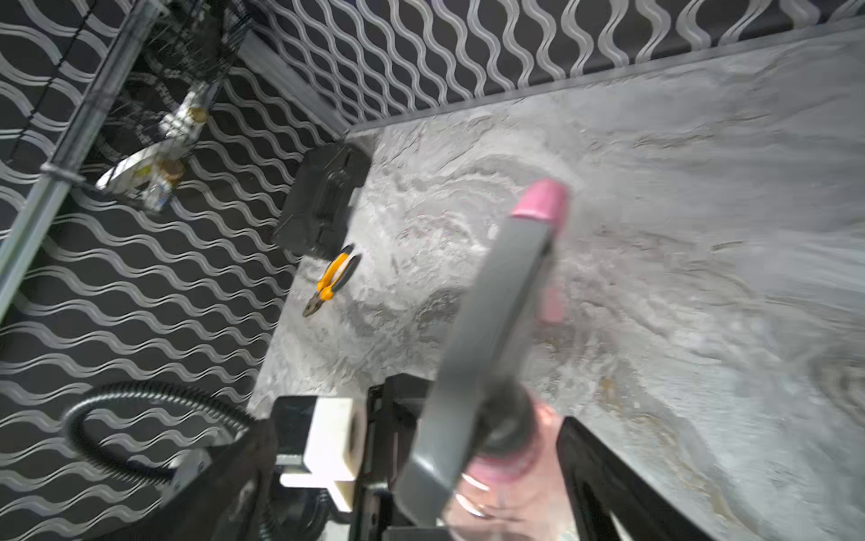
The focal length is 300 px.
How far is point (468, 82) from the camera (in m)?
0.55
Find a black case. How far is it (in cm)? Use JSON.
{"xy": [311, 230], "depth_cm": 60.9}
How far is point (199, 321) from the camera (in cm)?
62.4
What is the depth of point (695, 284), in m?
0.30
